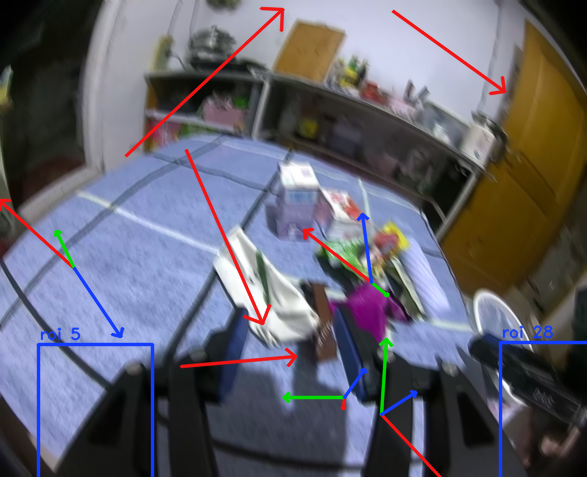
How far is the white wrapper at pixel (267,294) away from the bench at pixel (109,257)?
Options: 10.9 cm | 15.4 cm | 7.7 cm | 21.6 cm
15.4 cm
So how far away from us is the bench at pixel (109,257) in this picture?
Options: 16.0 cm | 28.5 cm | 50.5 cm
16.0 cm
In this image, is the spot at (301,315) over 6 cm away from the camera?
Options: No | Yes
Yes
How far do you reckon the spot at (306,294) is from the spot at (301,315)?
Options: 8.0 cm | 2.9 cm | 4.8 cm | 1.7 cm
4.8 cm
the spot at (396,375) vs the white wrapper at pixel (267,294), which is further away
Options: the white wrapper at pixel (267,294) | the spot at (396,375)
the white wrapper at pixel (267,294)
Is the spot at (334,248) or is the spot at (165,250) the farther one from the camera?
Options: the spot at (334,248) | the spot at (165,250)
the spot at (334,248)
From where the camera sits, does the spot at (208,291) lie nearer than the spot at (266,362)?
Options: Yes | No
No
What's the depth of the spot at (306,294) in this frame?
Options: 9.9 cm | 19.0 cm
19.0 cm
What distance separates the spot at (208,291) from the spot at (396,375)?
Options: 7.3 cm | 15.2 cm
15.2 cm
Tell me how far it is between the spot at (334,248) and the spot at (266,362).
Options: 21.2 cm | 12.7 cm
12.7 cm
